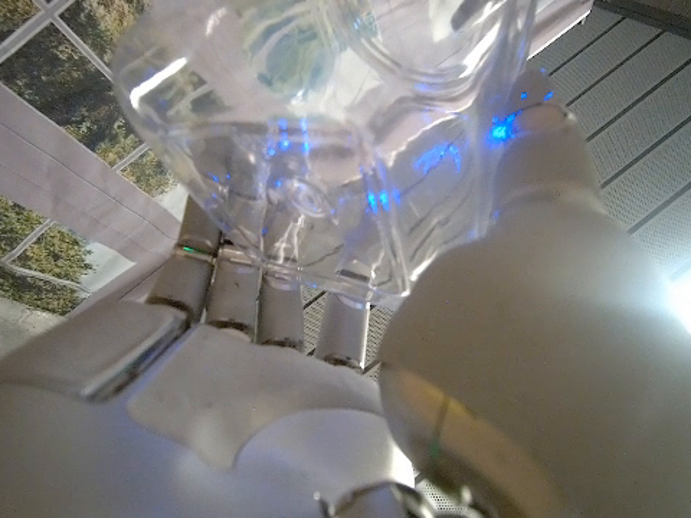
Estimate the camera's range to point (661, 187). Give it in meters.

Roughly 1.280 meters

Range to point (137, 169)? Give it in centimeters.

Roughly 60.4 centimeters

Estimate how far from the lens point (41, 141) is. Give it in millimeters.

Roughly 500 millimeters

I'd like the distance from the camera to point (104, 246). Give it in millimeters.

Roughly 676 millimeters

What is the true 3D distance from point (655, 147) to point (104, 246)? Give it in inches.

Roughly 75.7 inches

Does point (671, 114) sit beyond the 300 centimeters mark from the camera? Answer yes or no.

No

